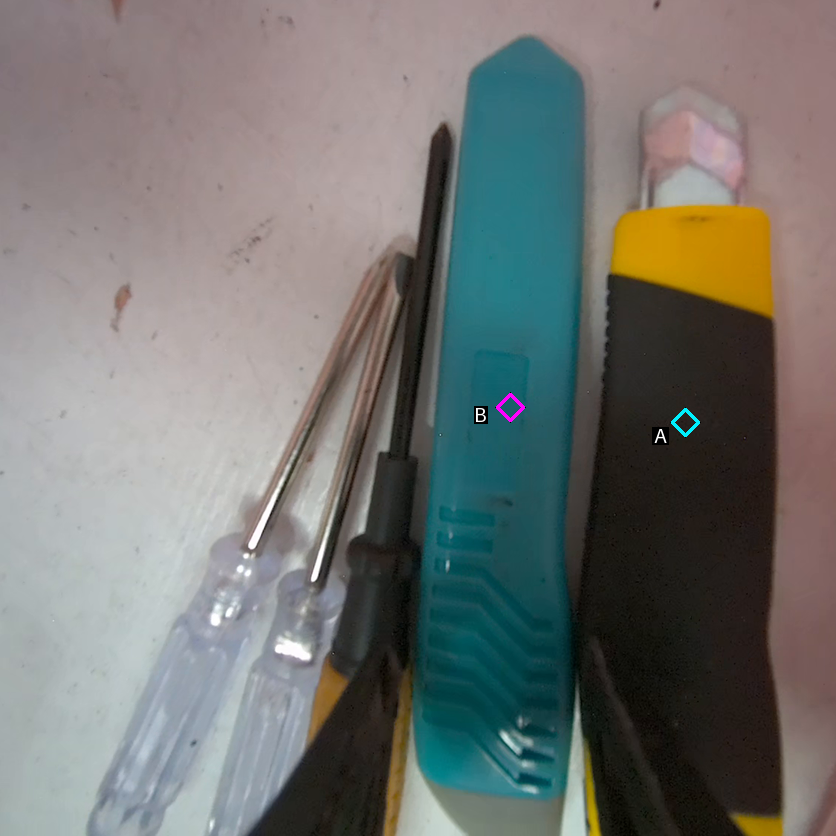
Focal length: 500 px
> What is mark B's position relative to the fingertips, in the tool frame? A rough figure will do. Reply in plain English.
I'd say 7 mm to the right, 40 mm up and 25 mm forward.
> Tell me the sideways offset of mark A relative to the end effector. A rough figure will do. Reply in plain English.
My estimate is 39 mm to the right.
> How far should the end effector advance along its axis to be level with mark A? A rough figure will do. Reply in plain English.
Still 19 mm.
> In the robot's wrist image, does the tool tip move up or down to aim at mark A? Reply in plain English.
Up, in the image.
